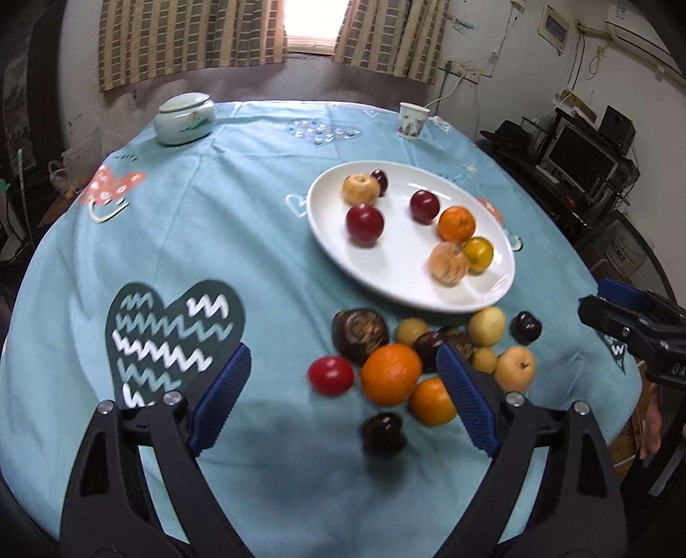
- Tell me how far into the scene the smaller orange located at column 433, row 401 sits, measured from the camera. Answer in m. Answer in a sentence.
- The z-distance from the camera to the smaller orange located at column 433, row 401 is 0.16m.
- Can you estimate how far the red round plum located at column 331, row 374 is from the large orange located at column 391, row 374? Answer in m. Answer in a sentence.
- Between the large orange located at column 391, row 374 and the red round plum located at column 331, row 374, the distance is 0.04m.
- Distance from camera: which is greater, the tabletop located at column 223, row 215 or the red round plum located at column 331, row 374? Answer in a sentence.
- As for the tabletop located at column 223, row 215 and the red round plum located at column 331, row 374, the farther away is the tabletop.
- For this image, determine the depth of the dark purple plum located at column 383, row 434. Answer in m. Answer in a sentence.
- Measured from the camera, the dark purple plum located at column 383, row 434 is 0.15m away.
- Which is closer to the camera if you compare the white oval ceramic plate located at column 399, row 275 and the large orange located at column 391, row 374? Answer in a sentence.
- Depth-wise, of the white oval ceramic plate located at column 399, row 275 and the large orange located at column 391, row 374, the nearer is the large orange.
- Tell me how far into the scene the pale yellow pear located at column 515, row 368 sits, measured from the camera. Answer in m. Answer in a sentence.
- From the lens, the pale yellow pear located at column 515, row 368 is about 0.18m away.
- How far away from the viewer does the spot at pixel column 440, row 234 sit? Answer in m. Answer in a sentence.
- The range from the camera to the spot at pixel column 440, row 234 is 0.30m.
- Which of the spot at pixel column 417, row 281 and the dark brown ribbed fruit located at column 361, row 335 is at the front, depth-wise? Answer in a sentence.
- Checking the spot at pixel column 417, row 281 against the dark brown ribbed fruit located at column 361, row 335, the one with less depth is the dark brown ribbed fruit located at column 361, row 335.
